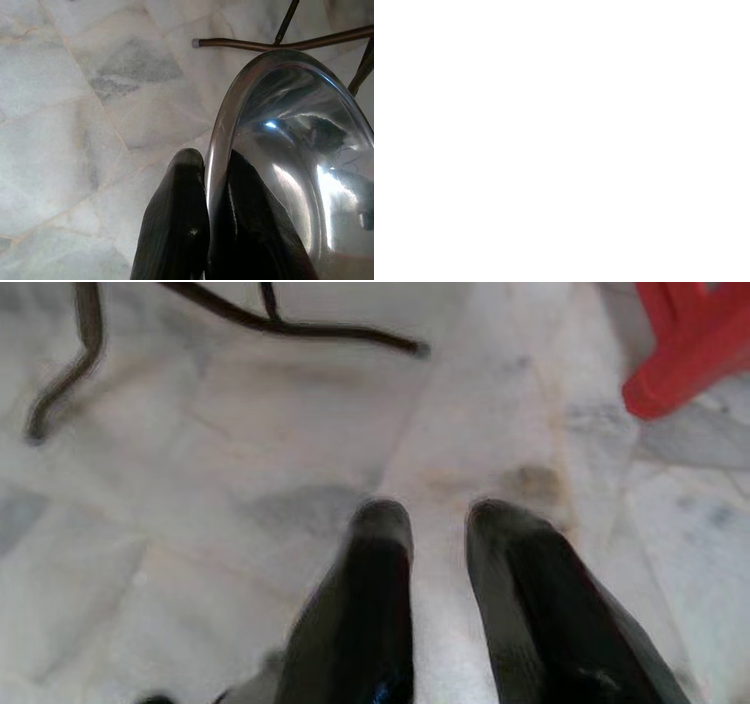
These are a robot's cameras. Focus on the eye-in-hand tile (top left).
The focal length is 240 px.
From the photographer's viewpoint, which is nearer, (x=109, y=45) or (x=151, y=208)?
(x=151, y=208)

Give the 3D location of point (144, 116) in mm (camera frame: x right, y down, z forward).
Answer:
(-125, -73, 680)

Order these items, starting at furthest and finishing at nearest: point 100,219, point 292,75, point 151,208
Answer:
point 100,219
point 292,75
point 151,208

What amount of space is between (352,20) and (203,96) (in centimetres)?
62.7

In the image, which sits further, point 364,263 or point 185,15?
point 185,15

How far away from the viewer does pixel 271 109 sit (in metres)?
0.155

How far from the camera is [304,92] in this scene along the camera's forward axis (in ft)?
0.498

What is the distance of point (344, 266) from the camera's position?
0.522 ft

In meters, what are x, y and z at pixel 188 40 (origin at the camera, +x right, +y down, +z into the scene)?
(-0.002, -0.315, 0.736)

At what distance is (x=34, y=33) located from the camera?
0.650m

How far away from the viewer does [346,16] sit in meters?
0.838

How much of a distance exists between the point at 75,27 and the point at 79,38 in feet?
0.112

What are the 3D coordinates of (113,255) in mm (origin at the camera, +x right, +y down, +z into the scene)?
(-196, 297, 623)

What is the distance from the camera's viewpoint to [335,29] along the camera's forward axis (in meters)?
0.828

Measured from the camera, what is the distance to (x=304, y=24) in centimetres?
82.1

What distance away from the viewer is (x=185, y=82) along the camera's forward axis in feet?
2.343

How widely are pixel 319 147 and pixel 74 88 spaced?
2.134 feet

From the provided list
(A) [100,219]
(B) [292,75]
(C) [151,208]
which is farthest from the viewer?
(A) [100,219]

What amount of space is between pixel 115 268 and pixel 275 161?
1.992 feet

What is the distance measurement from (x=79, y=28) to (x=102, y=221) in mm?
539

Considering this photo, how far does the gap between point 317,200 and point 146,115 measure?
561 millimetres

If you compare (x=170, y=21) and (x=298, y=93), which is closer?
(x=298, y=93)

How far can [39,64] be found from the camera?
64.5 cm
